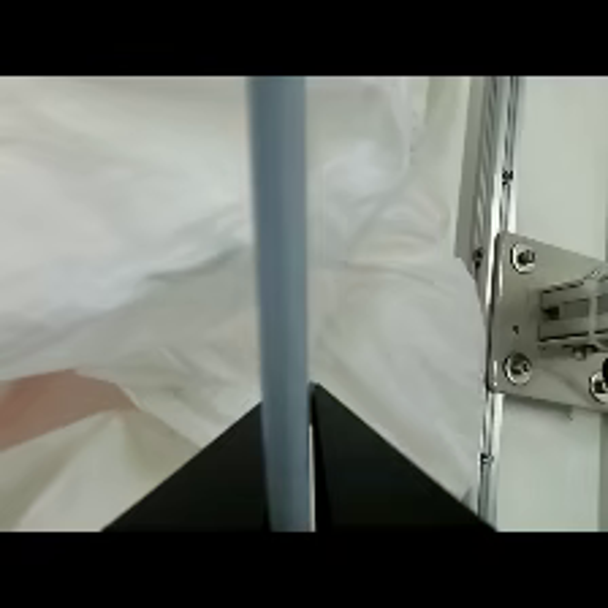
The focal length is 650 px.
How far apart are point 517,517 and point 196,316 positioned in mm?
242

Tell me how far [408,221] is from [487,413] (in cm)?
13.0

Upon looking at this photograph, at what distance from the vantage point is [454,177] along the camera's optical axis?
1.316ft

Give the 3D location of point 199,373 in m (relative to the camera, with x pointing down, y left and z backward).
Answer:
(0.022, 0.031, -0.241)

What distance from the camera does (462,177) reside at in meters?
0.40

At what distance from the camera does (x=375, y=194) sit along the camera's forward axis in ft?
0.99

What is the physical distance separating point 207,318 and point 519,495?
0.24 meters

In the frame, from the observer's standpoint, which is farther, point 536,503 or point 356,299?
point 536,503

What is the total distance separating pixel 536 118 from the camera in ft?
1.43

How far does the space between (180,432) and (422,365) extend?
4.23 inches

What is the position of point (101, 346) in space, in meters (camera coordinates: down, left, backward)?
(0.012, 0.067, -0.241)

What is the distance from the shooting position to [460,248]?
39.5 centimetres

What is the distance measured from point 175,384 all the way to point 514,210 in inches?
10.58

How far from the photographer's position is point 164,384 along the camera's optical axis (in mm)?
240

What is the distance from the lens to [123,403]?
0.800 ft

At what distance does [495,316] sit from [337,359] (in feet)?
0.51

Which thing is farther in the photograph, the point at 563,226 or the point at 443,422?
the point at 563,226

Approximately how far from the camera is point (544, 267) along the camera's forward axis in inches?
15.70

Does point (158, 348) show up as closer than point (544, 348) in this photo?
Yes

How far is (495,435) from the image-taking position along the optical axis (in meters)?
0.37

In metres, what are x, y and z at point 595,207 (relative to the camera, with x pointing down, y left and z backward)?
(-0.073, -0.214, -0.447)
